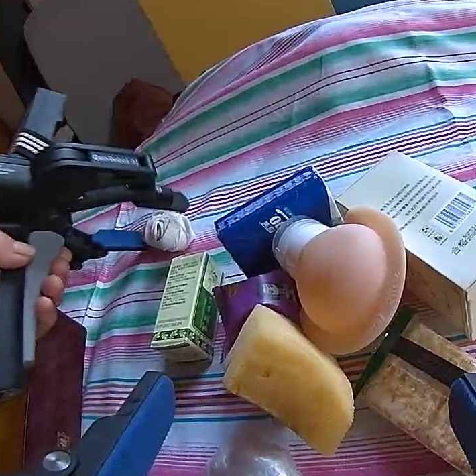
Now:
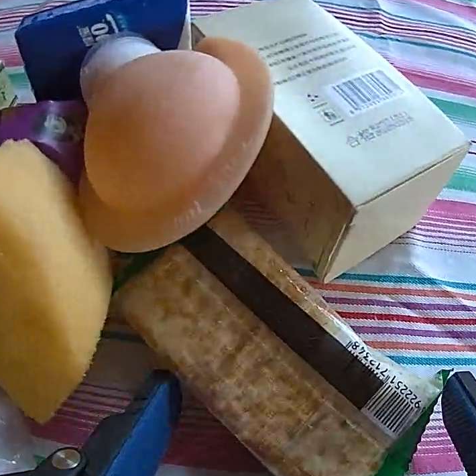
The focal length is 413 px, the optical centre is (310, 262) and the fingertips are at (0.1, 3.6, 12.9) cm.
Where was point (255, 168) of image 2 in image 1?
[406, 285]
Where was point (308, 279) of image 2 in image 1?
[460, 341]
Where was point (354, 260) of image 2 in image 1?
out of view
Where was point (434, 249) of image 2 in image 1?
out of view
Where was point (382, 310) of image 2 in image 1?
out of view
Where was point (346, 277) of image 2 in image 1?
out of view
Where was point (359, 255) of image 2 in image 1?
out of view
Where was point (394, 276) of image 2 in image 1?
out of view
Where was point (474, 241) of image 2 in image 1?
out of view
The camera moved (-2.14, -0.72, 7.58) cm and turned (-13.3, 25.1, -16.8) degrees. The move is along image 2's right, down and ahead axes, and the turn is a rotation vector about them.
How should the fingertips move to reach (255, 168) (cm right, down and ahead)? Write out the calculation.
Match in image 1: (406, 285)
Lens distortion: too large to triangulate
Depth by eye ≈ 13.5 cm
Right of the camera = (x - centre x) · depth / focal length = (255 - 310) · 13.5 / 413 = -1.8 cm
Down from the camera = (y - centre y) · depth / focal length = (168 - 262) · 13.5 / 413 = -3.1 cm
Offset = (right, down, depth) - fingertips = (-1.8, -3.1, 13.5) - (0.1, 3.6, 12.9) = (-1.9, -6.7, 0.6) cm
Would the fingertips close on that exact spot? no
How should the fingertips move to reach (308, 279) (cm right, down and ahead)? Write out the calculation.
Match in image 1: (460, 341)
Lens distortion: too large to triangulate
Depth by eye ≈ 14.4 cm
Right of the camera = (x - centre x) · depth / focal length = (308 - 310) · 14.4 / 413 = -0.1 cm
Down from the camera = (y - centre y) · depth / focal length = (279 - 262) · 14.4 / 413 = 0.6 cm
Offset = (right, down, depth) - fingertips = (-0.1, 0.6, 14.4) - (0.1, 3.6, 12.9) = (-0.2, -3.0, 1.5) cm
Would the fingertips close on that exact spot? no
